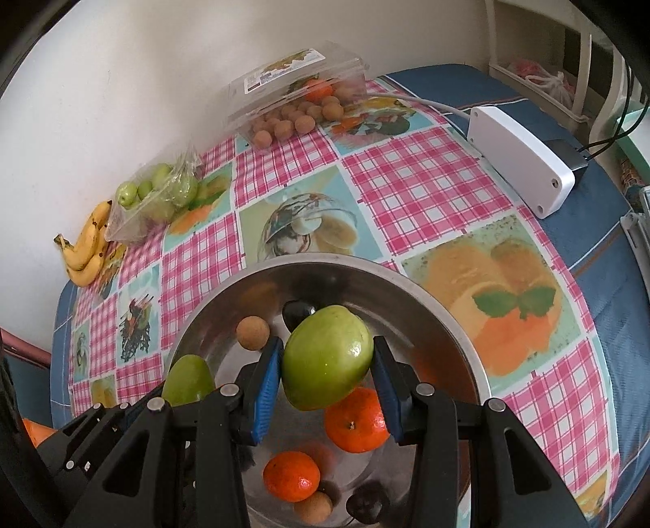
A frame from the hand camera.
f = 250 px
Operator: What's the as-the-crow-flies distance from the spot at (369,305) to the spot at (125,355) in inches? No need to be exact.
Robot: 12
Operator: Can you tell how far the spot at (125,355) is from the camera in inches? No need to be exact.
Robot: 9
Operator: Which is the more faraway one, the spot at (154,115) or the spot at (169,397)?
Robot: spot at (154,115)
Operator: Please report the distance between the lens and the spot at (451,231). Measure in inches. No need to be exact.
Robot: 7
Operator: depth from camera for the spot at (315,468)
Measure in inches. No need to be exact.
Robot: 5
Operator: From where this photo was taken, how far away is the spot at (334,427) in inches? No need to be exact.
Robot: 5
